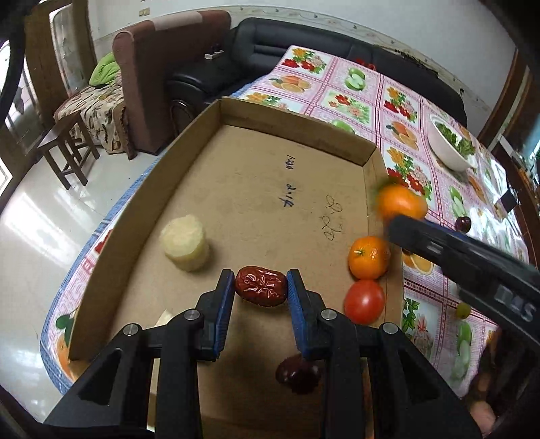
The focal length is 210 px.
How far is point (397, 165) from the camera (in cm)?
25.8
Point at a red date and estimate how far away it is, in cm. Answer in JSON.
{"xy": [263, 287], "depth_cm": 10.8}
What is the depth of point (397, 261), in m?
0.14
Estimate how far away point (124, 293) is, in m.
0.13
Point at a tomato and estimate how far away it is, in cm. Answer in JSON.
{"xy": [364, 301], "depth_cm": 12.4}
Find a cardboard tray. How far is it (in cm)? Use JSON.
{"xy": [225, 171], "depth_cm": 20.3}
